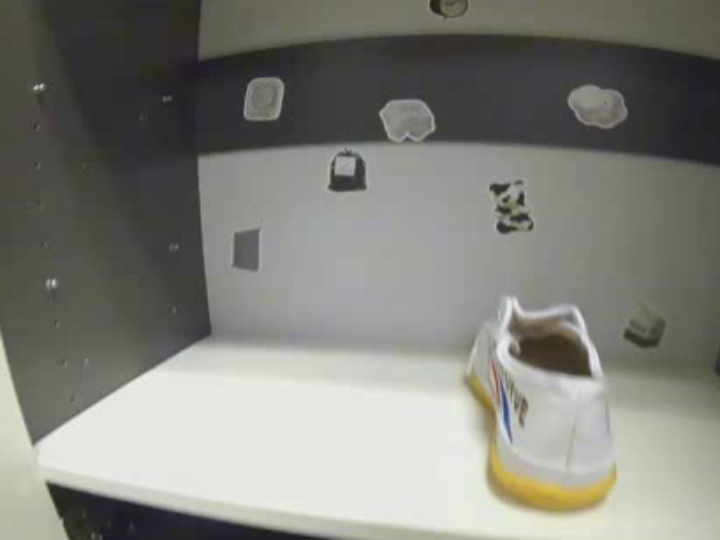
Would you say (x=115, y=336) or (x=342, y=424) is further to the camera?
(x=115, y=336)

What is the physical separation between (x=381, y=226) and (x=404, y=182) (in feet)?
0.17

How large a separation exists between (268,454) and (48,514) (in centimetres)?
16.5

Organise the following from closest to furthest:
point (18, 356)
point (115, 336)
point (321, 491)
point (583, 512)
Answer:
point (583, 512)
point (321, 491)
point (18, 356)
point (115, 336)

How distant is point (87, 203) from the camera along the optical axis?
0.39 meters

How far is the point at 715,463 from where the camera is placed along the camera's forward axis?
26.4cm

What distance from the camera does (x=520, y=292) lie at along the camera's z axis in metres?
0.48

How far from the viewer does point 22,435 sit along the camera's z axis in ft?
0.96

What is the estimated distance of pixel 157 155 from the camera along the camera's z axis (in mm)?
477

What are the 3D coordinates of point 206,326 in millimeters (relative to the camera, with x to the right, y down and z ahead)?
(-159, 61, 567)

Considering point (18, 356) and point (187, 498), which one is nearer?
point (187, 498)

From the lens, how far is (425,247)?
19.76 inches

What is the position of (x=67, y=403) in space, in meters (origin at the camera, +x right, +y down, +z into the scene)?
(-0.211, 0.094, 0.352)

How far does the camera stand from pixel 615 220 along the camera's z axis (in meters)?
0.45

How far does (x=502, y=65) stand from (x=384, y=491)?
403mm

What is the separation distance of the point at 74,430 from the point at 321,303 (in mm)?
271

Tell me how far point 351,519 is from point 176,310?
0.34 meters

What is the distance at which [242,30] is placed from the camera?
0.51 m

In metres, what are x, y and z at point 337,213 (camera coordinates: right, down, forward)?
(-0.021, -0.060, 0.520)

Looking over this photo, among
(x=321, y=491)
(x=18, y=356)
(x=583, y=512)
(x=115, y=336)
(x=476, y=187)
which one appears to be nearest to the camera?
(x=583, y=512)

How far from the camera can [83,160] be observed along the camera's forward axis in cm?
38.3

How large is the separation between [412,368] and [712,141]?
1.140ft

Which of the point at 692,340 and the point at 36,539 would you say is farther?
the point at 692,340
